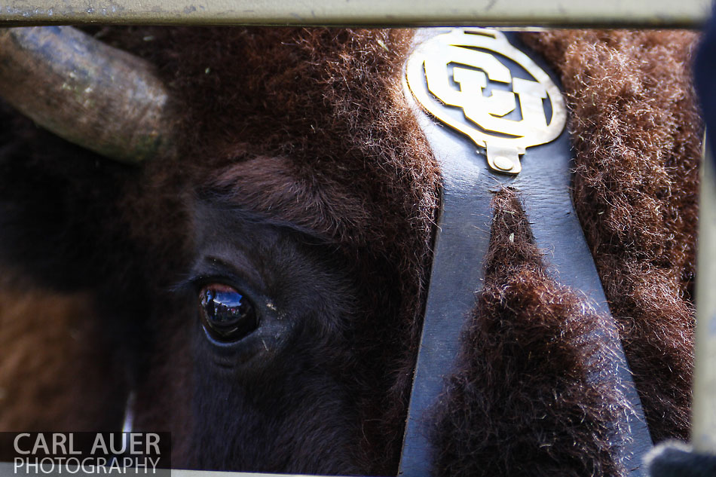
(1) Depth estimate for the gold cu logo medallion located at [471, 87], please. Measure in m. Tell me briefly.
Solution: Roughly 0.468 meters.
